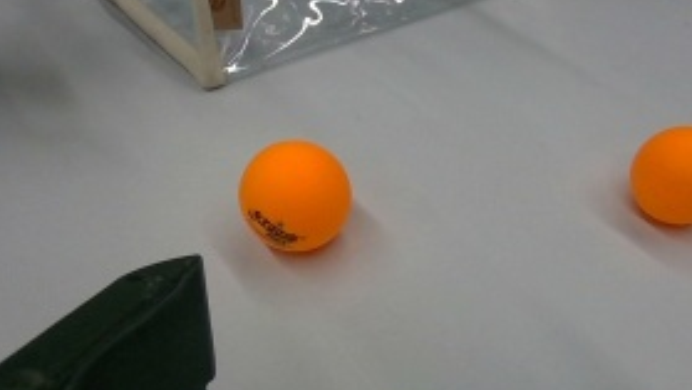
the orange ping-pong ball at (296,192) real width (centimetres): 3.8
